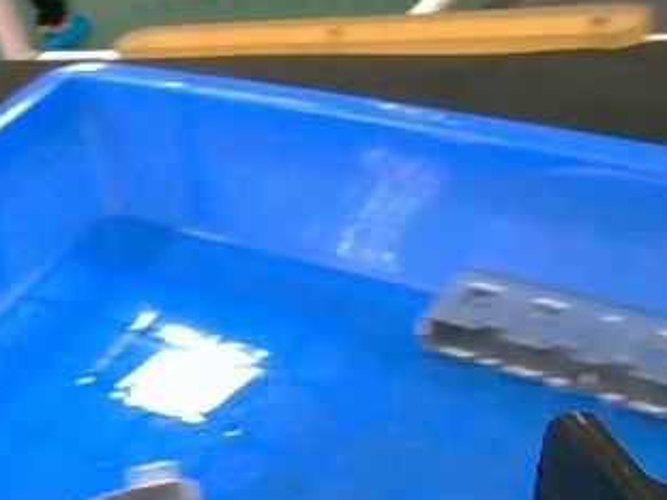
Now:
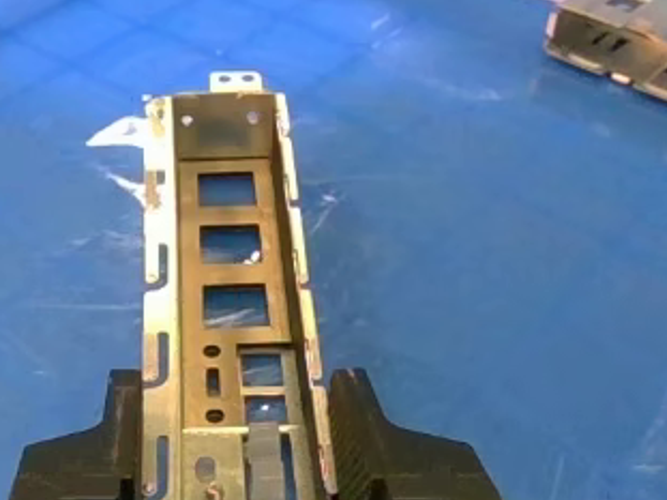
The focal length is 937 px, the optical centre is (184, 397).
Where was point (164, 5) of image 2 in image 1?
[103, 353]
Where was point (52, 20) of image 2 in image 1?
[13, 387]
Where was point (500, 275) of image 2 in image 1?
out of view
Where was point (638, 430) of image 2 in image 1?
out of view
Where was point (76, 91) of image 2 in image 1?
[45, 459]
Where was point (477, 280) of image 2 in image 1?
out of view
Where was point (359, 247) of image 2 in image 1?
out of view
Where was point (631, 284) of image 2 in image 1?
out of view
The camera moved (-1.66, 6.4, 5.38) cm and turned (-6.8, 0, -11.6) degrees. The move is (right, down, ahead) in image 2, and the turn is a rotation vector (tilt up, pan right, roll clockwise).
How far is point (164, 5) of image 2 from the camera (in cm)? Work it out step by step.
Match in image 1: (103, 353)
Lens distortion: small
Corrected for the turn = (103, 353) rotated by (6.8, 0, 11.6) degrees = (124, 225)
Disparity in y = 225 - 5 = 220 px
Pixels from centre = 225 - 397 = -172 px
Depth = (focal length × move down - pixels from centre × move ahead) / disparity = (937 × 6.4 - (-172) × 5.38) / 220 = (5996.8 - (-925.36)) / 220 = 6922.16 / 220 = 31.5 cm
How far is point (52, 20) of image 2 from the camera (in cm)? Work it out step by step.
Match in image 1: (13, 387)
Lens distortion: small
Corrected for the turn = (13, 387) rotated by (6.8, 0, 11.6) degrees = (28, 241)
Disparity in y = 241 - 20 = 221 px
Pixels from centre = 241 - 397 = -156 px
Depth = (focal length × move down - pixels from centre × move ahead) / disparity = (937 × 6.4 - (-156) × 5.38) / 221 = (5996.8 - (-839.28)) / 221 = 6836.08 / 221 = 30.9 cm
